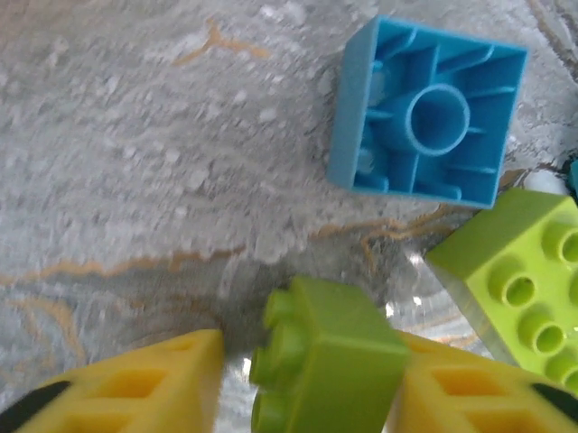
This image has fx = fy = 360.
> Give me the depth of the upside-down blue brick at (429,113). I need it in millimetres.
77
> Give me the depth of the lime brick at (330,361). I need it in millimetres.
66
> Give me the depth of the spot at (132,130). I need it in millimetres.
81
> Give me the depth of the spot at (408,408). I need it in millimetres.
69
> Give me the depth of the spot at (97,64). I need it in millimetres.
77
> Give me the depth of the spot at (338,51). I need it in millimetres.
84
